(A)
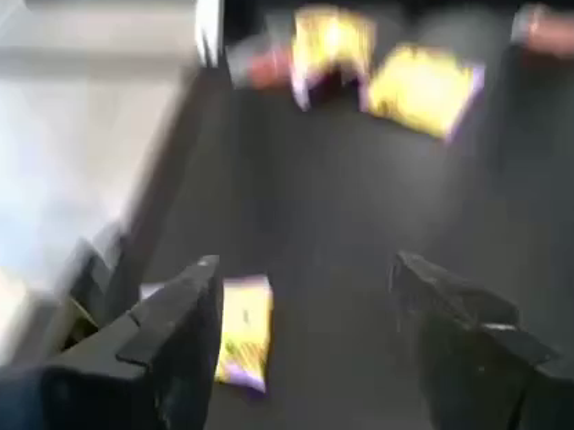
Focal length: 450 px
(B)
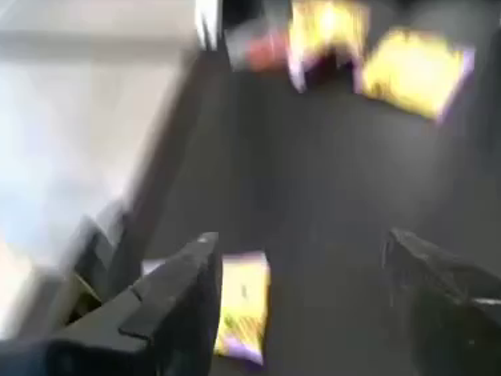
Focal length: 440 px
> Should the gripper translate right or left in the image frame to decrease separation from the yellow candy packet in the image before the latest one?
Right
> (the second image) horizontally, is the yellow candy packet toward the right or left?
Right
